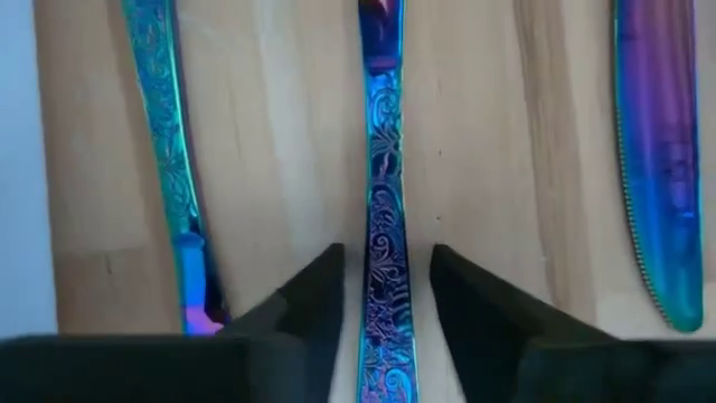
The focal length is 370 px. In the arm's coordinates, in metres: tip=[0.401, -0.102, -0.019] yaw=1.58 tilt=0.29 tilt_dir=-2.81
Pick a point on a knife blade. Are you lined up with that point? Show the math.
Knife blade: pixel (656, 168)
Spot straight below the gripper: (394, 264)
Gap right in the image ≈ 0.070 m
Gap up in the image ≈ 0.028 m
Image right, in the arm's axes = (cos(yaw), sin(yaw)) = (cos(1.58), sin(1.58)) = (-0.009, 1.000)
Image up, in the arm's axes = (-sin(yaw), cos(yaw)) = (-1.000, -0.009)
Move = gap right · image right + gap up · image up = 0.070 · (-0.009, 1.000) + 0.028 · (-1.000, -0.009) = (-0.029, 0.070) m
Target = tip + move = (0.401, -0.102) + (-0.029, 0.070) = (0.372, -0.032) m
Distance to move = √((-0.029)² + 0.070²) = 0.076 m
Lined up (within 0.02 m)? 0.076 ≥ 0.02, so no
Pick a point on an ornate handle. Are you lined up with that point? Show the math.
Ornate handle: pixel (384, 168)
Spot straight below the gripper: (394, 264)
Gap right in the image ≈ -0.003 m
Gap up in the image ≈ 0.028 m
Image right, in the arm's axes = (cos(yaw), sin(yaw)) = (cos(1.58), sin(1.58)) = (-0.009, 1.000)
Image up, in the arm's axes = (-sin(yaw), cos(yaw)) = (-1.000, -0.009)
Move = gap right · image right + gap up · image up = -0.003 · (-0.009, 1.000) + 0.028 · (-1.000, -0.009) = (-0.028, -0.003) m
Target = tip + move = (0.401, -0.102) + (-0.028, -0.003) = (0.373, -0.105) m
Distance to move = √((-0.028)² + (-0.003)²) = 0.028 m
Lined up (within 0.02 m)? 0.028 ≥ 0.02, so no
